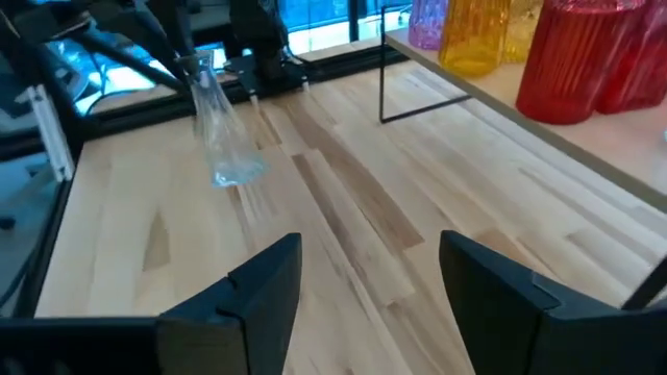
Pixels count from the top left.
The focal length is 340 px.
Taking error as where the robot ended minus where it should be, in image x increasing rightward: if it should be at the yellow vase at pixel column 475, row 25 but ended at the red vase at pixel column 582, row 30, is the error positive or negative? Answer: Positive
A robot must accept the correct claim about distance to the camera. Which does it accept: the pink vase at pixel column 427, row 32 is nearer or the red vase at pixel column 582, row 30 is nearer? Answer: The red vase is nearer
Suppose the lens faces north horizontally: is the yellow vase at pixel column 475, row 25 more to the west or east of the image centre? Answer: East
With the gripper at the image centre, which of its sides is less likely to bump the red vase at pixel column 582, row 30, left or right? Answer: Left
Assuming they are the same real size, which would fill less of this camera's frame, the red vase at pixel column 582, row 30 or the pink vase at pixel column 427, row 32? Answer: The pink vase
